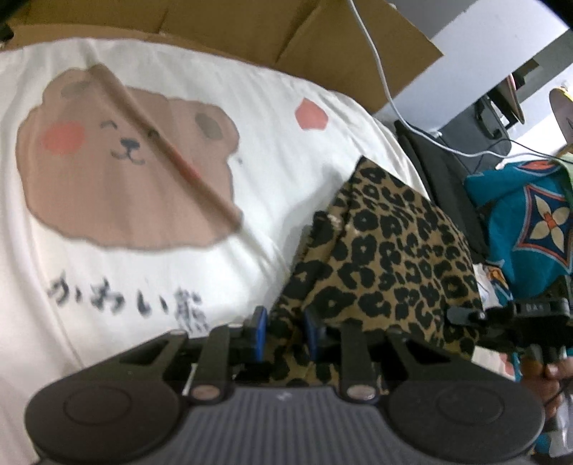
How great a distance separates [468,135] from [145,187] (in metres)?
0.993

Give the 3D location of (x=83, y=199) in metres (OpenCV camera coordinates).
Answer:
(-0.123, -0.032, 0.127)

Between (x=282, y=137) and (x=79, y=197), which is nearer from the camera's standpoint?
(x=79, y=197)

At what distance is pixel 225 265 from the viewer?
0.167 meters

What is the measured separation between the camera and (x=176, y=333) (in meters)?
0.094

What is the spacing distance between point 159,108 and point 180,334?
19.7 cm

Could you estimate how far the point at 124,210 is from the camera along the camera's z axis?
142mm

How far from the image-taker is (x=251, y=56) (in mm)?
338

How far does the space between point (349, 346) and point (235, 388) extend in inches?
1.68

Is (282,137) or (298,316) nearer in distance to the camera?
(298,316)

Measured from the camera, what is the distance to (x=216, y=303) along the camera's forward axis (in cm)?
15.3

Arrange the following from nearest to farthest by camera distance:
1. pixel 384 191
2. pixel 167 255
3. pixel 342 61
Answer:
pixel 167 255 < pixel 384 191 < pixel 342 61

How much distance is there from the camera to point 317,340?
0.346 feet

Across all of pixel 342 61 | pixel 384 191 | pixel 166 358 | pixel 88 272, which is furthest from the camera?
pixel 342 61

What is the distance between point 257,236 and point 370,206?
109 millimetres

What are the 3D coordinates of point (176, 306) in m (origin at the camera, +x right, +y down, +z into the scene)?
(-0.061, 0.030, 0.139)

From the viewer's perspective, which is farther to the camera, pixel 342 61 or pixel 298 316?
pixel 342 61

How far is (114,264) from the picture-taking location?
0.416ft

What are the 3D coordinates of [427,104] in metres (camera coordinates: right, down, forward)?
(0.320, -0.331, 0.476)

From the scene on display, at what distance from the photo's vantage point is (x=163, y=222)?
0.154 metres

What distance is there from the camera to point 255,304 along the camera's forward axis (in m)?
0.168

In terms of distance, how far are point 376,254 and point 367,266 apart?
1.7cm

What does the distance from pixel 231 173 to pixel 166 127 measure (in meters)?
0.069
